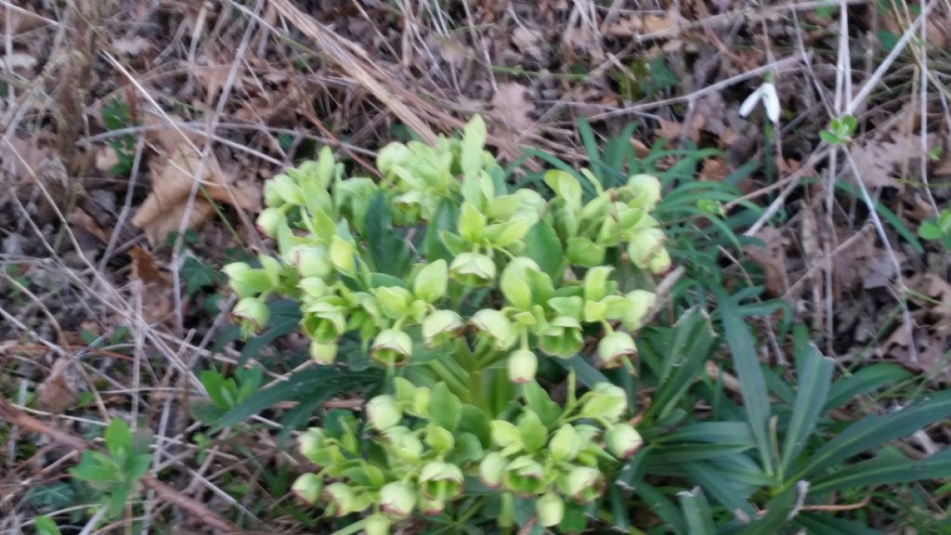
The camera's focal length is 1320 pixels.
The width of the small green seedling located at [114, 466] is 32 mm.
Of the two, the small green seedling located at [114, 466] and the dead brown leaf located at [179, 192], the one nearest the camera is the small green seedling.
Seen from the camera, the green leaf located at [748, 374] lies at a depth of 653 mm.
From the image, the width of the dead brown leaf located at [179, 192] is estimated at 51 mm.
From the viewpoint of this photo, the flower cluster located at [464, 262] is 552 mm away.
